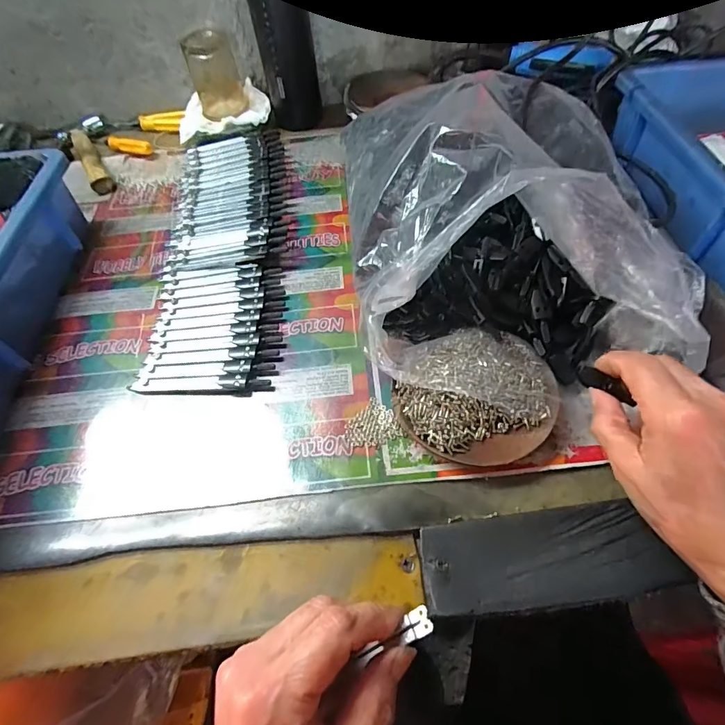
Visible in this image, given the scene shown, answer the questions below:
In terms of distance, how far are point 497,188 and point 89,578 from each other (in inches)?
13.68

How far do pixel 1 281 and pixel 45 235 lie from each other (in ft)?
0.221

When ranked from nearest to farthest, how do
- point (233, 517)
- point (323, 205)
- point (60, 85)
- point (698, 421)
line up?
point (698, 421)
point (233, 517)
point (323, 205)
point (60, 85)

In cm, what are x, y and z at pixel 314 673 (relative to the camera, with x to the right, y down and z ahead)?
(-1.9, 12.3, 16.4)

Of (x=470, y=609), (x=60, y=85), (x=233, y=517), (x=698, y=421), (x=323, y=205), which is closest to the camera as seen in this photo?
(x=698, y=421)

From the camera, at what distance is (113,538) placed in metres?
0.270

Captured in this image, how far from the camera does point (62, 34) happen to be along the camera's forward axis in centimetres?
47.4

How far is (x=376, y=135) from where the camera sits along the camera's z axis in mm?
367

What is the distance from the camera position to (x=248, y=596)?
9.78 inches

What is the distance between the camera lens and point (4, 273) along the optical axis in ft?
1.046

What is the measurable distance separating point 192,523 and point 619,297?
31.4cm

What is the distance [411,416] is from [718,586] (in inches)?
7.04

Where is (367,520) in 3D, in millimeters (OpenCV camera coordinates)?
(3, 101, 264)

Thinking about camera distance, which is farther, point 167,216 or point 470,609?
point 167,216

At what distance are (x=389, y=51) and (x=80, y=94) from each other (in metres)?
0.400

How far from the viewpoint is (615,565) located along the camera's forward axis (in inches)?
9.40

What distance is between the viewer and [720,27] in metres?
0.453

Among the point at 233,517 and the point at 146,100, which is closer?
the point at 233,517

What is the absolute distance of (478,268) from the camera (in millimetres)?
327

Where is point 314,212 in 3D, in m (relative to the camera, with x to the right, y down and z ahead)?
(-0.051, -0.162, 0.444)

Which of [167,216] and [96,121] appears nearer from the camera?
[167,216]

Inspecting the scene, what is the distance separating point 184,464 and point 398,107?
35.3 centimetres

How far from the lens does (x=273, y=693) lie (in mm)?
156
